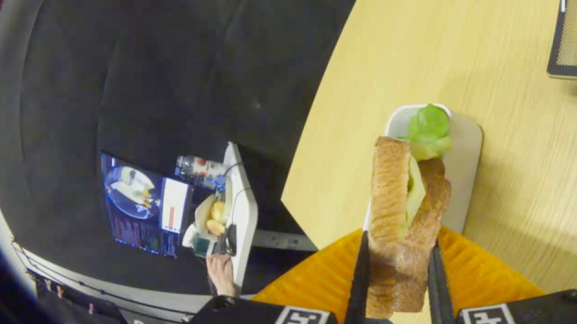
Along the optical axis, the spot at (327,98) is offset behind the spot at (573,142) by 0.375 metres.
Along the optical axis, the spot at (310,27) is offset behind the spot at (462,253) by 0.711 metres.
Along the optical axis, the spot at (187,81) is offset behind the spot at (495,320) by 0.825 metres.
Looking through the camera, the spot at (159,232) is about 1.015 metres away.
